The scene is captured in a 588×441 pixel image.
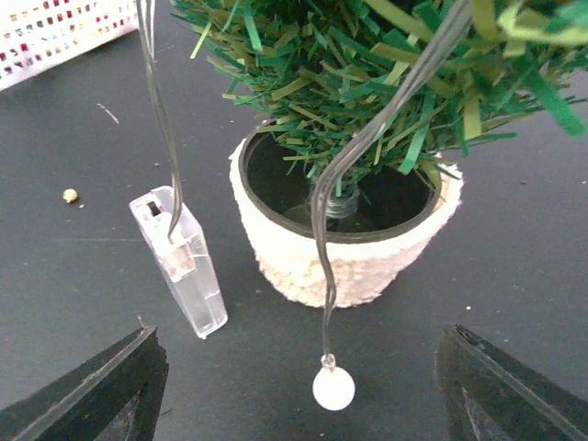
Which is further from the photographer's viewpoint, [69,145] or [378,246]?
[69,145]

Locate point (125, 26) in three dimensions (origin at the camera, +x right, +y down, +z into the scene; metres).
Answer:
(-0.188, -0.223, 0.405)

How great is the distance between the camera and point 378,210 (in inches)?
8.25

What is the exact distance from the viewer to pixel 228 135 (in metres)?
0.299

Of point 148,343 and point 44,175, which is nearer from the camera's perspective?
point 148,343

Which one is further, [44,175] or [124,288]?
[44,175]

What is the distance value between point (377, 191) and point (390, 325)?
7.3cm

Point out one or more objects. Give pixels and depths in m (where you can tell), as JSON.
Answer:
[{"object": "thin light-string wire", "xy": [367, 139]}, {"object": "white bulb", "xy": [332, 388]}, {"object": "small gold bead", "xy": [71, 194], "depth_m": 0.243}, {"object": "pot", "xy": [350, 254], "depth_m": 0.146}]

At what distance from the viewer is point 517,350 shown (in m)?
0.183

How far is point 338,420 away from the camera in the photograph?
15.9 centimetres

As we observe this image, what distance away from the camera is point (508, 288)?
0.208 m

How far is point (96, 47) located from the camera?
0.400m

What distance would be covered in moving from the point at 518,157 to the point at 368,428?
25.0 centimetres

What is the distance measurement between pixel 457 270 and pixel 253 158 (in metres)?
0.139

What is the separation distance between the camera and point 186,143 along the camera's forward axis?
28.9cm

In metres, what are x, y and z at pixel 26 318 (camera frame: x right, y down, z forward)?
(-0.138, 0.051, 0.186)

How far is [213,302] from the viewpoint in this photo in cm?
16.8

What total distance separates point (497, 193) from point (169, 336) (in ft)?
0.794
